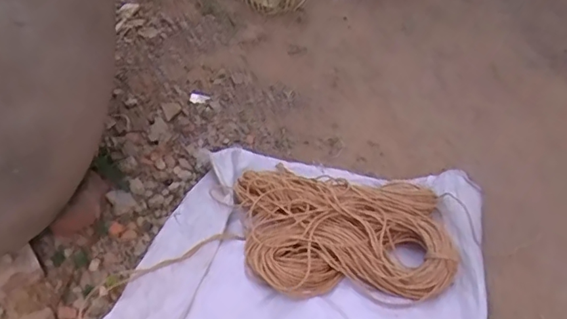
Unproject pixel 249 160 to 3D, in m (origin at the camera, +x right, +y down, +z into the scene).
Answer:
(-0.095, 0.003, 1.457)

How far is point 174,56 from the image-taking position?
2029 millimetres

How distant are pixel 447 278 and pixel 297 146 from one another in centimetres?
64.0

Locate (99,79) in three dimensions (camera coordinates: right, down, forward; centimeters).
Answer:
(-36.6, -15.8, 103.5)

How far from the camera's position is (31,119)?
836 millimetres

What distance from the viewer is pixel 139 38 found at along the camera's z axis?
6.913 ft

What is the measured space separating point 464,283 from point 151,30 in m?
1.63

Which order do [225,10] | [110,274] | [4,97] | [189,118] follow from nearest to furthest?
[4,97] < [110,274] < [189,118] < [225,10]

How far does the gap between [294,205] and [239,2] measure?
1.60 metres

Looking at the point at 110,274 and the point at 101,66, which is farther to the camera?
the point at 110,274

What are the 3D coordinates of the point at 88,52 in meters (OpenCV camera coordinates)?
(-0.353, -0.195, 0.946)

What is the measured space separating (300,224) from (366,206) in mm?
167

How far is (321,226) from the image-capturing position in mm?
1194

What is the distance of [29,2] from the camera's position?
0.78 meters

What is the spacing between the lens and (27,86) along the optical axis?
81.5cm

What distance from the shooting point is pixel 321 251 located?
3.770 feet

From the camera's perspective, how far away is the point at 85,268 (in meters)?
1.15

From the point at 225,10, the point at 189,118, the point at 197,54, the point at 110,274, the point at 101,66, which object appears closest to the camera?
the point at 101,66

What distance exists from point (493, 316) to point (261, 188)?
0.59 meters

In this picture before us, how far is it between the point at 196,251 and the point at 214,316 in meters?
0.18

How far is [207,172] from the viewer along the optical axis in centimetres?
138.3

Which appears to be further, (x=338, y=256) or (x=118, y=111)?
(x=118, y=111)
